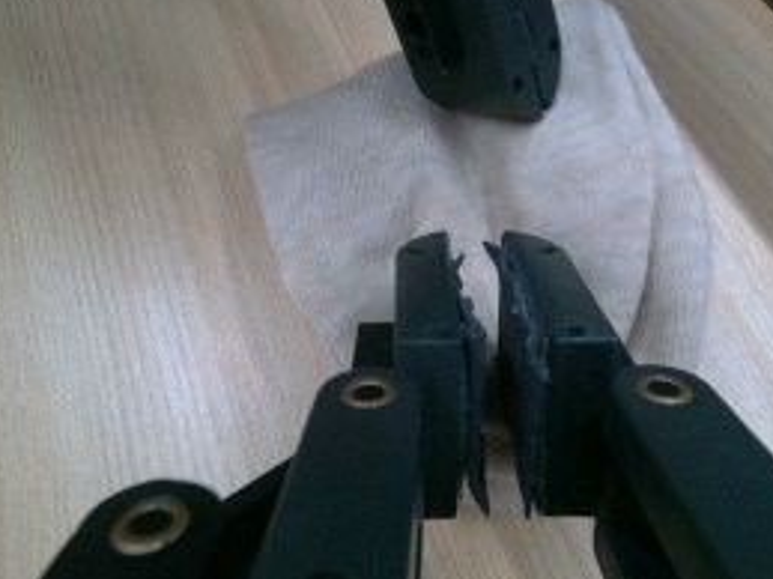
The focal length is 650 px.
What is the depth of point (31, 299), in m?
0.142
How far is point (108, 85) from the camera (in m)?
0.169
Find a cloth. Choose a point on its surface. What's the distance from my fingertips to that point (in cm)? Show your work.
Where the fingertips would meet: pixel (471, 279), depth ≈ 11.2 cm
Cloth: pixel (383, 168), depth ≈ 10.6 cm
Forward = object depth − fingertip depth = 10.6 − 11.2 = -0.6 cm
Right of the fingertips ≈ -1.5 cm
Down from the fingertips ≈ -1.8 cm
Total distance = √(forward² + right² + down²) = √((-0.6)² + (-1.5)² + (-1.8)²) = 2.4 cm
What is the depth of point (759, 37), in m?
0.170
